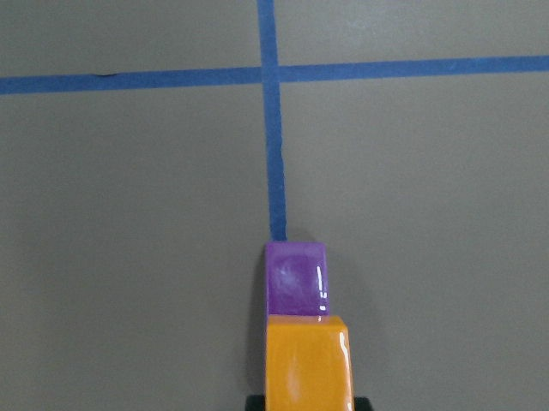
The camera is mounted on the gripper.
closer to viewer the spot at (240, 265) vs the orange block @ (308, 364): orange block @ (308, 364)
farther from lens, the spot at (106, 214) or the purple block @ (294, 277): spot at (106, 214)
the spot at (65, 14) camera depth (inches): 9
